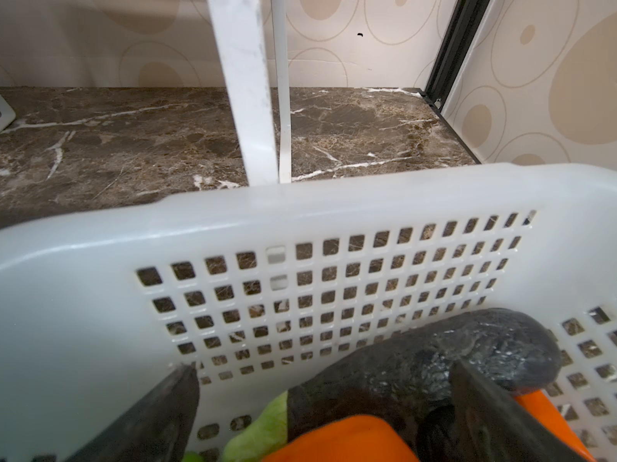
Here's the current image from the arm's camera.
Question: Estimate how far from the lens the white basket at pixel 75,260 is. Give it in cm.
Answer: Looks like 7.9 cm.

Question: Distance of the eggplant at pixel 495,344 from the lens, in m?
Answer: About 0.115 m from the camera.

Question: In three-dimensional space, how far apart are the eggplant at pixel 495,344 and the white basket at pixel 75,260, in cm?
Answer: My estimate is 16.4 cm.

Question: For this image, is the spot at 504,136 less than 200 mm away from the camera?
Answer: No.

